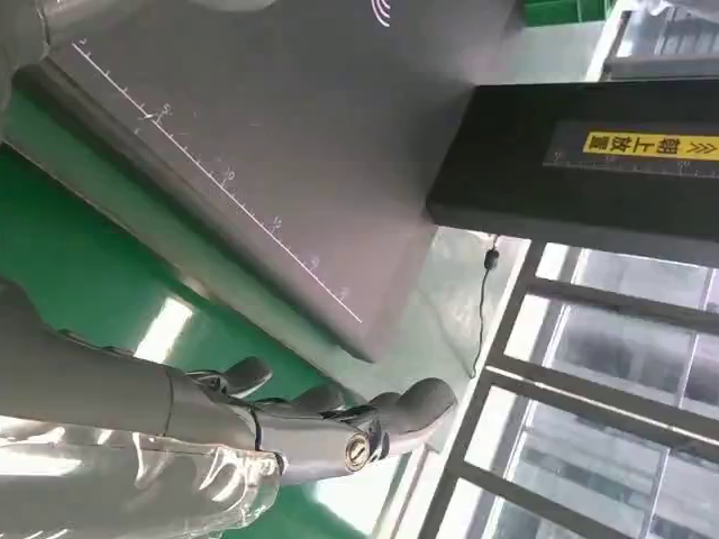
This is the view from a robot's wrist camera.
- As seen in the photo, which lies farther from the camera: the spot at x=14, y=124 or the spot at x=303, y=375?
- the spot at x=303, y=375
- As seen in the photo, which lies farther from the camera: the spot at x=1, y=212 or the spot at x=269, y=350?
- the spot at x=269, y=350
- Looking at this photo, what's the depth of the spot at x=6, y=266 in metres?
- around 0.210 m
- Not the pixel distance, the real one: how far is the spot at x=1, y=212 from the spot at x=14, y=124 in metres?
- around 0.040 m
